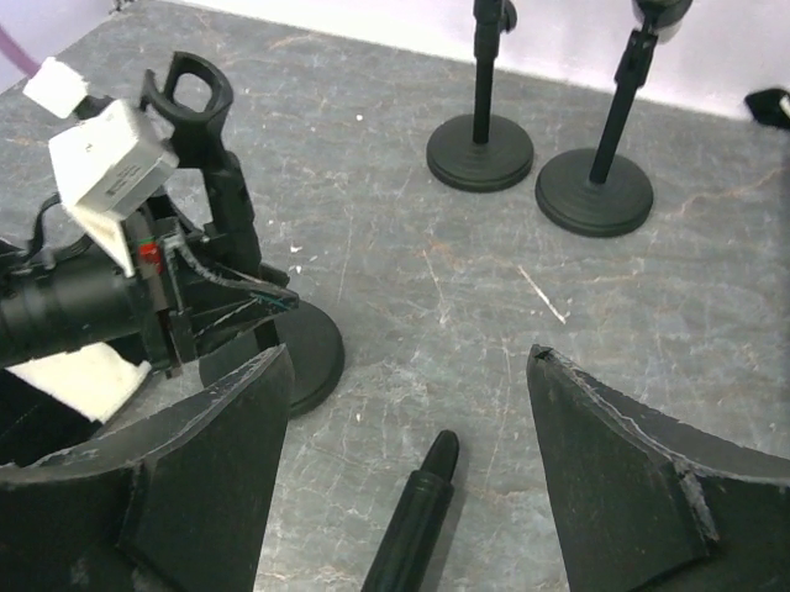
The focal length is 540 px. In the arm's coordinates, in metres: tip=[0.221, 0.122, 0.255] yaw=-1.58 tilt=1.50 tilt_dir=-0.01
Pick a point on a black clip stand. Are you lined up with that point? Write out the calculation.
Black clip stand: at (480, 147)
Where the gripper would land if lowered vertically: (431, 531)
Gap right in the image ≈ 0.059 m
Gap up in the image ≈ 0.369 m
Image right, in the arm's axes = (cos(yaw), sin(yaw)) = (cos(-1.58), sin(-1.58)) = (-0.009, -1.000)
Image up, in the arm's axes = (-sin(yaw), cos(yaw)) = (1.000, -0.009)
Move = gap right · image right + gap up · image up = 0.059 · (-0.009, -1.000) + 0.369 · (1.000, -0.009) = (0.368, -0.062) m
Goal = tip + move = (0.221, 0.122) + (0.368, -0.062) = (0.589, 0.060) m
Distance to move = √(0.368² + (-0.062)²) = 0.373 m
Lined up (within 0.02 m)? 0.373 ≥ 0.02, so no
